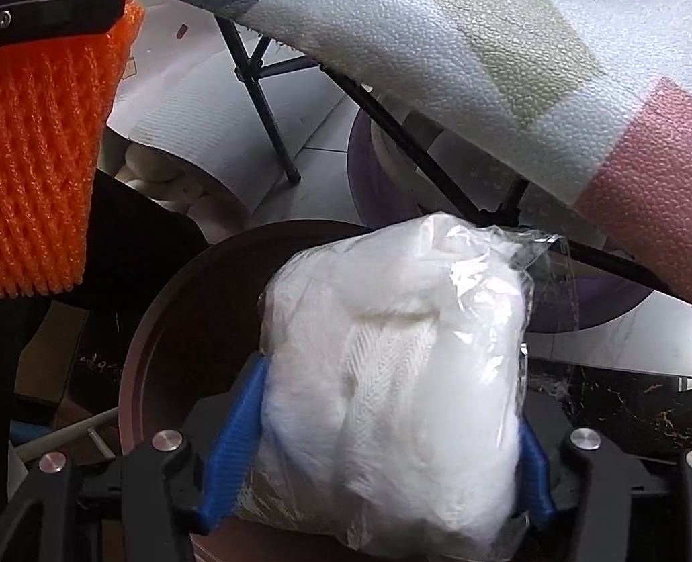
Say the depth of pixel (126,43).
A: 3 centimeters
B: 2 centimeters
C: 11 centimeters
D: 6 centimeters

C: 11 centimeters

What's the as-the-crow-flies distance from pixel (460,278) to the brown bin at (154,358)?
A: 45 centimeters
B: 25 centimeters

B: 25 centimeters

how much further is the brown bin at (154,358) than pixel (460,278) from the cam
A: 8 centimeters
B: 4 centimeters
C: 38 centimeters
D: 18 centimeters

D: 18 centimeters

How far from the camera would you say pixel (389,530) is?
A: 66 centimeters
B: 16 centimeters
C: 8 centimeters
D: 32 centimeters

C: 8 centimeters

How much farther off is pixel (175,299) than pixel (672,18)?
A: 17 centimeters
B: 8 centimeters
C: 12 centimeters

A: 17 centimeters

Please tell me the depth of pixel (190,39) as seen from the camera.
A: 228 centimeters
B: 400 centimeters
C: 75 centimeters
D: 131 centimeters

C: 75 centimeters

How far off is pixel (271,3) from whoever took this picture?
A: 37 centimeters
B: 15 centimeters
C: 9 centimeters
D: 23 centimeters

B: 15 centimeters

